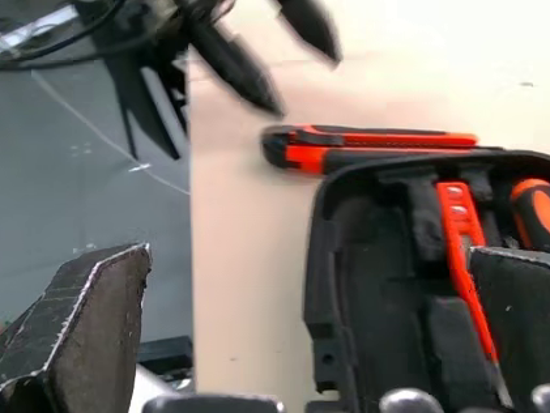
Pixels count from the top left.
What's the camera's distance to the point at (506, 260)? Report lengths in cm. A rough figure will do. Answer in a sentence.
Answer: The z-distance from the camera to the point at (506, 260) is 9 cm.
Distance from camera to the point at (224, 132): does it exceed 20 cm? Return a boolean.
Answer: true
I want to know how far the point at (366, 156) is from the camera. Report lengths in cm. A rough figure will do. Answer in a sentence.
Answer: The depth of the point at (366, 156) is 32 cm.
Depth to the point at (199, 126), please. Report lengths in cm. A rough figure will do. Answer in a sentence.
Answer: From the lens, the point at (199, 126) is about 39 cm away.
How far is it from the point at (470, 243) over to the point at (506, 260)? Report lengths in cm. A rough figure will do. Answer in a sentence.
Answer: The real-world distance between the point at (470, 243) and the point at (506, 260) is approximately 18 cm.
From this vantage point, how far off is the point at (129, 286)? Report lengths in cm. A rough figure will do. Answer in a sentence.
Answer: The point at (129, 286) appears at a camera distance of 9 cm.
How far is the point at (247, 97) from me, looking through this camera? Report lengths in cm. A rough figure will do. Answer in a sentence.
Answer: Measured from the camera, the point at (247, 97) is 35 cm away.
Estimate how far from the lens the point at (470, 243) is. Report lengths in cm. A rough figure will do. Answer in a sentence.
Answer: From the viewpoint of this photo, the point at (470, 243) is 25 cm away.
